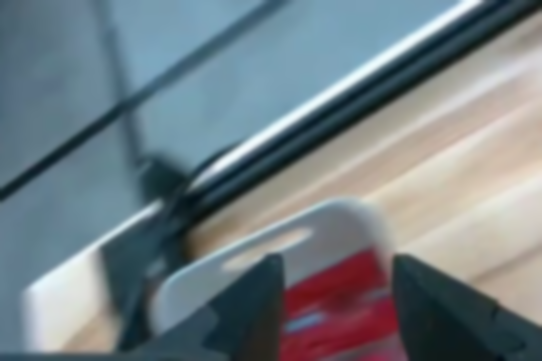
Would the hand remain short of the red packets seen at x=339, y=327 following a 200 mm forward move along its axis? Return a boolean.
false
